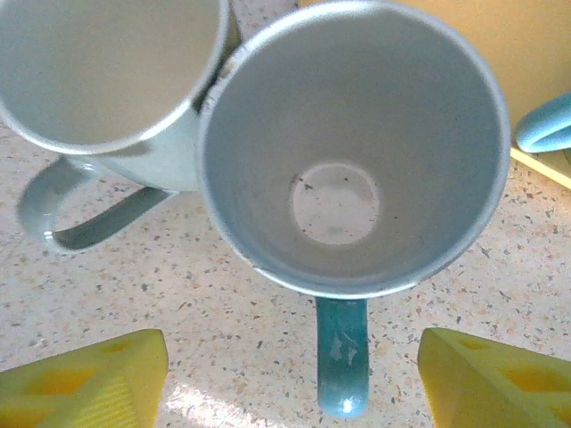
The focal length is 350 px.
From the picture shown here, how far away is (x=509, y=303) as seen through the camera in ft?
0.58

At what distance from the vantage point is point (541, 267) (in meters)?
0.18

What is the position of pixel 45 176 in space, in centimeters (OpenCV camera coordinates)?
(-8.1, -1.4, 11.6)

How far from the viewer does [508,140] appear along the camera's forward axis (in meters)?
0.09

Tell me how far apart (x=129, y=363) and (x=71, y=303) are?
6.21 inches

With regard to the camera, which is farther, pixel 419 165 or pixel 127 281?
pixel 127 281

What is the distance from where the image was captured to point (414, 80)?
108 millimetres

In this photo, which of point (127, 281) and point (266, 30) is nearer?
point (266, 30)

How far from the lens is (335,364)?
98 millimetres

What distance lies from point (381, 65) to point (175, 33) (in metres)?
0.07

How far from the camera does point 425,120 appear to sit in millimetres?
116

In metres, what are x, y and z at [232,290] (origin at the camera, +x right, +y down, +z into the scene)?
(-0.030, 0.040, 0.192)

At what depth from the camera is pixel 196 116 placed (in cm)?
10.4

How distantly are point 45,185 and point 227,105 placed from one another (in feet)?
0.22

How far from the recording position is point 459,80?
95 mm

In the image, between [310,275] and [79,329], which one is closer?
[310,275]

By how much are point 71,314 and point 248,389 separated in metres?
0.11

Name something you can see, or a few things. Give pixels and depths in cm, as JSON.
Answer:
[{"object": "blue mug", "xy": [352, 152], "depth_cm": 18.2}]
